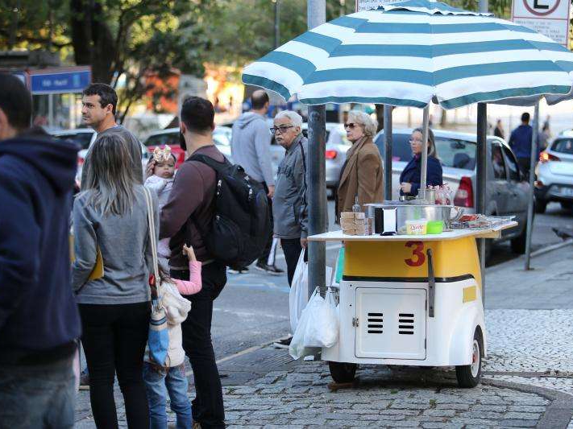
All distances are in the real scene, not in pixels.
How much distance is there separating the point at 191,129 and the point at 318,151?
12.1 ft

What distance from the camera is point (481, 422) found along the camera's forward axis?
1068 centimetres

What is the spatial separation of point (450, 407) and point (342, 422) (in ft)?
2.85

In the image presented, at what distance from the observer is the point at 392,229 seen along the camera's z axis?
12.0m

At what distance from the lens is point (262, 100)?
2015 centimetres

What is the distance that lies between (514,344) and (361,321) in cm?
306

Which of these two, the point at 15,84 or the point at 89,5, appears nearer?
the point at 15,84

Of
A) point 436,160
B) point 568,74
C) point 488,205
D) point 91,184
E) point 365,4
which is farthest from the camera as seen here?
point 488,205

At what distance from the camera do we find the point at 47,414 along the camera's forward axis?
635cm

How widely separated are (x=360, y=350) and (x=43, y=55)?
3186 centimetres

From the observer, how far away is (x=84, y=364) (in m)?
13.9

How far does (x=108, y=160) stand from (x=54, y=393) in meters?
2.65

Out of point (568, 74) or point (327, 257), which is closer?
point (568, 74)

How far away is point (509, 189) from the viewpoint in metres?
26.1

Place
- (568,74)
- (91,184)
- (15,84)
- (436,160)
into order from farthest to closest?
(436,160)
(568,74)
(91,184)
(15,84)

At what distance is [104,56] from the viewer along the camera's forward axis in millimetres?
47646

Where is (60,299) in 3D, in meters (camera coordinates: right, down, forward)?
(-0.79, 0.29, 6.40)

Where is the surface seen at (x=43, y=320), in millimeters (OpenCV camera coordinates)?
(-820, 360, 6210)

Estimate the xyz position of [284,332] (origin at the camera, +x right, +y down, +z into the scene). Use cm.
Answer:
(-2, 107, 1670)

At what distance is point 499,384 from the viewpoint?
12.4 meters

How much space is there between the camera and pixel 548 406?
37.2 feet

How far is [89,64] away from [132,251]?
3894 centimetres

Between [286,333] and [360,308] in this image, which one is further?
[286,333]
